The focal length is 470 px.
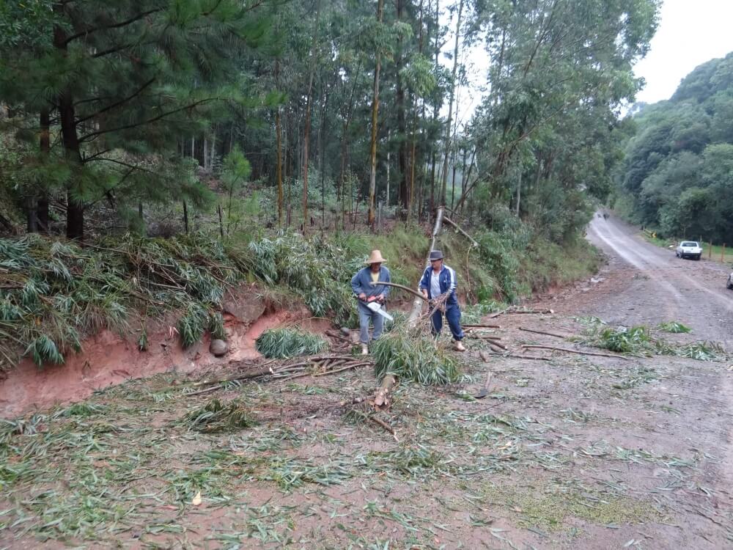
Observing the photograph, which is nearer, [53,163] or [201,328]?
[53,163]

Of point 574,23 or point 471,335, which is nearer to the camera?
point 471,335

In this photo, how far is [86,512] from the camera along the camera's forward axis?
2896 millimetres

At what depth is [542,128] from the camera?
1539 cm

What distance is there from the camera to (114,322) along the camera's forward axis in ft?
18.7

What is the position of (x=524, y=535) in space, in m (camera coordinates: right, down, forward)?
(0.93, 1.53, 2.75)

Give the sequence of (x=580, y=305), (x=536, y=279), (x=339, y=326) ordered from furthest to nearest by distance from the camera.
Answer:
(x=536, y=279) > (x=580, y=305) > (x=339, y=326)

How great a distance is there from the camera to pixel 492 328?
8.69m

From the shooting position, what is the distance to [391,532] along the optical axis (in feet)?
9.14

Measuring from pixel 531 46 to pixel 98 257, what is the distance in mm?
15252

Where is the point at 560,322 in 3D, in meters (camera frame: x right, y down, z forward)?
(4.00, 0.97, 9.65)

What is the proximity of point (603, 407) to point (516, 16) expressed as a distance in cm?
1571

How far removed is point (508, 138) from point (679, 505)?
1395cm

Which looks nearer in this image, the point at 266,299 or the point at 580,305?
the point at 266,299

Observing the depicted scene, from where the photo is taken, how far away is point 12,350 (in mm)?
4848

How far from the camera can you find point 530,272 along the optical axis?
1812 centimetres

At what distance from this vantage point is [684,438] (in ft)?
13.0

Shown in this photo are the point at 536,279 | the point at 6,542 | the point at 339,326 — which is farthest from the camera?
the point at 536,279

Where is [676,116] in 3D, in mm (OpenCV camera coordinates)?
(30838, -15802, 46594)

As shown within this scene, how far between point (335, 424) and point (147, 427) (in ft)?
5.57

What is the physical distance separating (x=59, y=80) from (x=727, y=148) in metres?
42.9

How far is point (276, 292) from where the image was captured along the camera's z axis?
306 inches

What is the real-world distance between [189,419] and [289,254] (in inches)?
175
